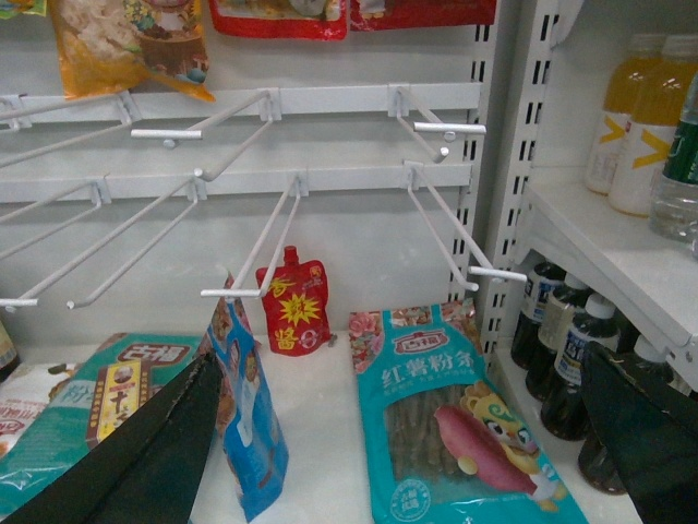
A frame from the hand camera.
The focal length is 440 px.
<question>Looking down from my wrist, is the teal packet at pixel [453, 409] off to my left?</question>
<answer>no</answer>
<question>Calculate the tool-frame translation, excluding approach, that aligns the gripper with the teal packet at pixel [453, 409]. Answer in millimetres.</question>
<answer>Move 103 millimetres to the right and 325 millimetres down.</answer>
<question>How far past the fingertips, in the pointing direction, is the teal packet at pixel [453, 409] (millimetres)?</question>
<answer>Roughly 281 millimetres ahead of the tips.</answer>
